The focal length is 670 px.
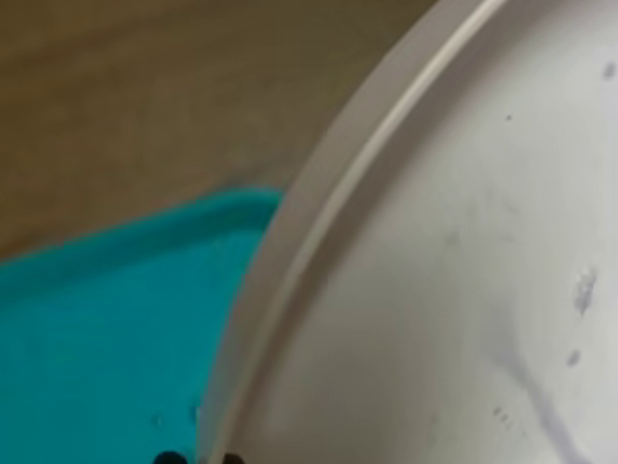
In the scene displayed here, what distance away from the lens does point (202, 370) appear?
273 millimetres

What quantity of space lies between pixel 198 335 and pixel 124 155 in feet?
0.293

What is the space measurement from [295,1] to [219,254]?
12.3 centimetres

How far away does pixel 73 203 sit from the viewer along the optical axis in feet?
0.959

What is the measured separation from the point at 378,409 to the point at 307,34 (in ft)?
0.782

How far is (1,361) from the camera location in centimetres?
27.4

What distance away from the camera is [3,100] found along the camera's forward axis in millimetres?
304

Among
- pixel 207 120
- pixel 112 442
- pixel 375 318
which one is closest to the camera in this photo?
pixel 375 318

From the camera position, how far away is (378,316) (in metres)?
0.096

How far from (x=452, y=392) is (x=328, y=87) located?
0.709ft

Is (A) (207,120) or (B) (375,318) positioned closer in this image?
(B) (375,318)

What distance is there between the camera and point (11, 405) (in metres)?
0.270

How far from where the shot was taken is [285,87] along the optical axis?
303 millimetres

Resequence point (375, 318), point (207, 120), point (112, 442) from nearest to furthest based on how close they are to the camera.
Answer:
point (375, 318)
point (112, 442)
point (207, 120)

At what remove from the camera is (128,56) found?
0.308m

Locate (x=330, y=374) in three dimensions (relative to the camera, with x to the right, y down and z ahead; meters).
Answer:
(0.003, 0.020, 0.095)

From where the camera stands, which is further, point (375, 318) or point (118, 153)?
point (118, 153)

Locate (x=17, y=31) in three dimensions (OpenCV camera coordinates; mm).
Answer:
(-143, -99, 313)

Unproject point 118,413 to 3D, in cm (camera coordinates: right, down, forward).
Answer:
(-8.0, 7.6, 26.9)

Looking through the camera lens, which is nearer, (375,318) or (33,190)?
(375,318)

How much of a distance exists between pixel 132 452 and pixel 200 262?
8.4 centimetres

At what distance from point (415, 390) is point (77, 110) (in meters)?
0.249

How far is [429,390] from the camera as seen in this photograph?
0.341 feet
